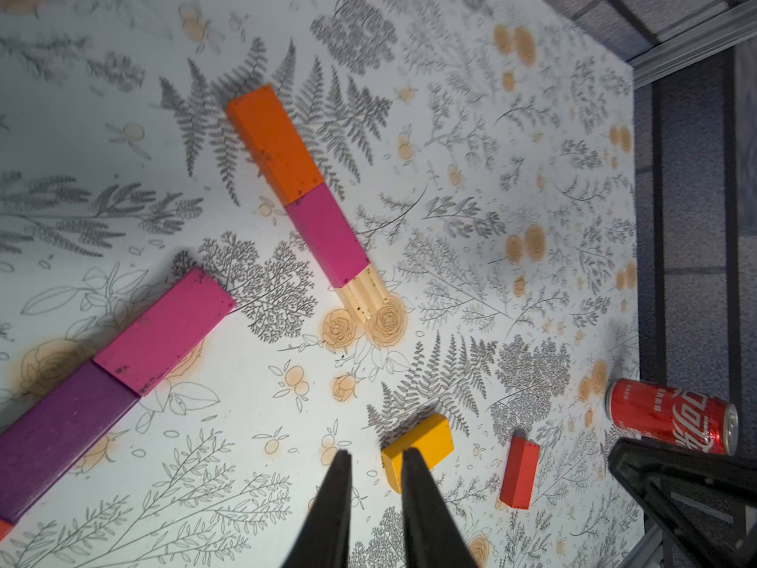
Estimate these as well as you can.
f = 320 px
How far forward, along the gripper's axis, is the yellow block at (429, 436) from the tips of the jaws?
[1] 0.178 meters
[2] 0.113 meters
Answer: [2]
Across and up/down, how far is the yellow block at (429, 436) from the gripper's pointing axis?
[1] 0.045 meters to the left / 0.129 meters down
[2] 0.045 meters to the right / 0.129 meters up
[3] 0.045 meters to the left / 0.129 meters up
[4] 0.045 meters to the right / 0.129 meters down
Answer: [4]
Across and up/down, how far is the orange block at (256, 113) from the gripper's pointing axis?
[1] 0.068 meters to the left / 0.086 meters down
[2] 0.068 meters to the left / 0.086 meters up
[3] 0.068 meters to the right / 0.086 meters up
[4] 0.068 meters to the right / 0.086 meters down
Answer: [2]
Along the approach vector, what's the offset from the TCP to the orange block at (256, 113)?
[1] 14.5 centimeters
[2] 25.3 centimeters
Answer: [1]
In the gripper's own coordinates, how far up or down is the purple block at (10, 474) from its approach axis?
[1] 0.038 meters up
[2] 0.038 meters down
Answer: [2]
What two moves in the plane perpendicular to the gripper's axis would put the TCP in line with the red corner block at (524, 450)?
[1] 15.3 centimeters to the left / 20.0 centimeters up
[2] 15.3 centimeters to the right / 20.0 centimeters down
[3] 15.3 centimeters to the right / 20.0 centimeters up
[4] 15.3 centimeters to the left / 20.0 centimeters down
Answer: [2]
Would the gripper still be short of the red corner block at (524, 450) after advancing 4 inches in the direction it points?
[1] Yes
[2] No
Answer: [1]
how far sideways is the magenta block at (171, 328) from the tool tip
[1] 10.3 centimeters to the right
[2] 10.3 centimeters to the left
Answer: [2]
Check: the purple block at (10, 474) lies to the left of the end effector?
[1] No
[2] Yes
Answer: [2]
